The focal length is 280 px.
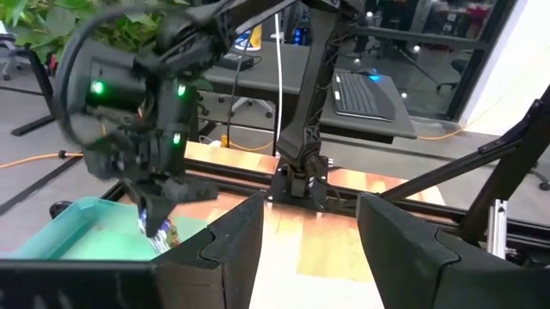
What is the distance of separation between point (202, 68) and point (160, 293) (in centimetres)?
31.5

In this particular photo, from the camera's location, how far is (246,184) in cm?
64.8

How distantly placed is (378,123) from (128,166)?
2.448 feet

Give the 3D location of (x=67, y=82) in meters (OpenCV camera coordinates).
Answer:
(-0.183, -0.065, 0.240)

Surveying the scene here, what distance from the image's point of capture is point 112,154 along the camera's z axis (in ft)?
0.91

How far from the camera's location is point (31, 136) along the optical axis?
7.577 ft

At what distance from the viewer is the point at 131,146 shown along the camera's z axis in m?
0.29

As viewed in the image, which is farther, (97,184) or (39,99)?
(39,99)

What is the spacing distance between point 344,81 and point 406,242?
1.09 metres

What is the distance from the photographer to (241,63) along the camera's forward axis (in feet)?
2.96

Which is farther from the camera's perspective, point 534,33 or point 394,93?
point 534,33

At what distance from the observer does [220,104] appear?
3.25 m

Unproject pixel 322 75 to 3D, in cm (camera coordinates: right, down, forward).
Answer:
(7.6, -14.0, 47.2)

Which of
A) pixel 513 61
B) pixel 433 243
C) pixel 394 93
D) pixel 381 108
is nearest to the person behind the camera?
pixel 433 243

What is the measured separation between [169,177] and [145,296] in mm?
295

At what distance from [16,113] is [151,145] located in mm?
3320

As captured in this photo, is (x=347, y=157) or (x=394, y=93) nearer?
(x=394, y=93)

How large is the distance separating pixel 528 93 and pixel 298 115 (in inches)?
135.98

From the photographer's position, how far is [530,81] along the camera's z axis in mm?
2757

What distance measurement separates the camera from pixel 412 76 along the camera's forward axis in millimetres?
3390

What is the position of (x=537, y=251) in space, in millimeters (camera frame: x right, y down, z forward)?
(521, 188, 553)

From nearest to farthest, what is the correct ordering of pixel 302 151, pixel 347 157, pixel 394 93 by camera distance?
1. pixel 302 151
2. pixel 394 93
3. pixel 347 157

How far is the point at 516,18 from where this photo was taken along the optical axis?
8.432 ft
